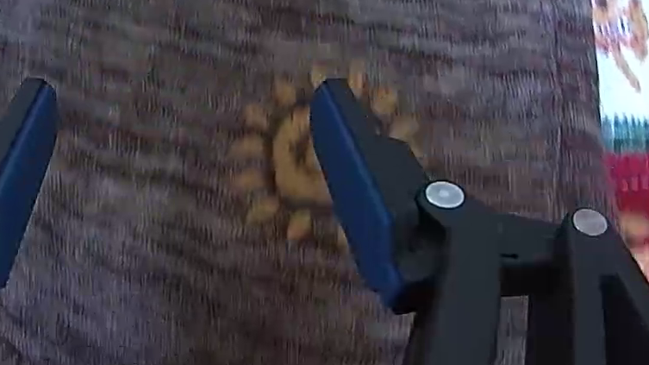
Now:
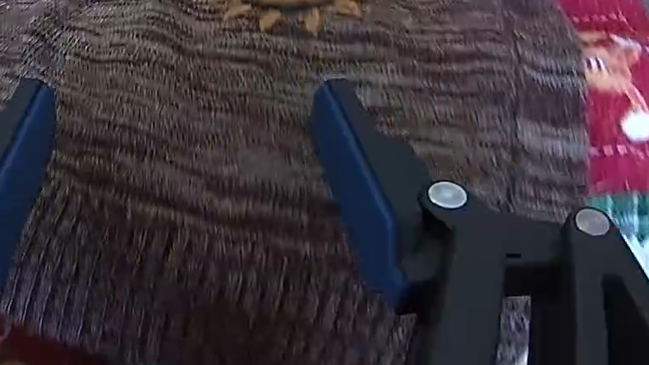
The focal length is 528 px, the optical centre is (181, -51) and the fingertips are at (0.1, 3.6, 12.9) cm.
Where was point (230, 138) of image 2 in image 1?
out of view
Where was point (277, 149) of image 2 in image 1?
out of view
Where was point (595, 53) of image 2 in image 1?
[640, 255]
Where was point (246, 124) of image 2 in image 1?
[266, 353]
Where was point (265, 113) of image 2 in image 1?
[287, 342]
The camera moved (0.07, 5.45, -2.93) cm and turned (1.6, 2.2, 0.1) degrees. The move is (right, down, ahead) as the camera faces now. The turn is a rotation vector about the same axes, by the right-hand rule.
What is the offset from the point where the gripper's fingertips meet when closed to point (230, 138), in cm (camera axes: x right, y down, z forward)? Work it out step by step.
Match in image 1: out of view, so can't triangulate
Depth: about 12.3 cm
Right of the camera: about 1.2 cm
Down from the camera: about 4.6 cm
From the fingertips = (right, down, depth) - fingertips = (1.2, 4.6, 12.3) - (0.1, 3.6, 12.9) = (1.1, 1.0, -0.6) cm
Between the fingers? yes
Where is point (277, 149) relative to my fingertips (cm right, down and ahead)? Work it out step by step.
Match in image 1: out of view, so can't triangulate
Depth: about 11.8 cm
Right of the camera: about 2.3 cm
Down from the camera: about 4.8 cm
From the fingertips = (right, down, depth) - fingertips = (2.3, 4.8, 11.8) - (0.1, 3.6, 12.9) = (2.2, 1.2, -1.1) cm
Between the fingers? maybe
